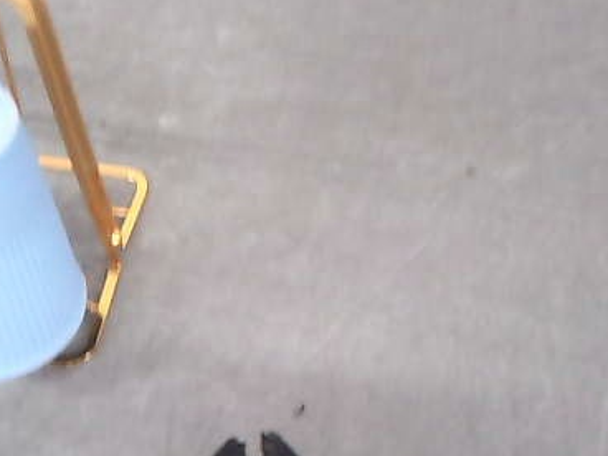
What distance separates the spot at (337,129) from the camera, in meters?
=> The camera is 0.464 m from the spot at (337,129).
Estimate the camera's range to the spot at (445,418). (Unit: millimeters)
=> Looks like 348 mm.
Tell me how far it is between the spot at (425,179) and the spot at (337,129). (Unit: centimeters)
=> About 6.3 cm apart.
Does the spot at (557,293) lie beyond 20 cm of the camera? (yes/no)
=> Yes
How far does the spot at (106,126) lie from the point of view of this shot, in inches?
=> Its depth is about 18.2 in.
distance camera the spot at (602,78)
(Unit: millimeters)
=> Depth: 498 mm.
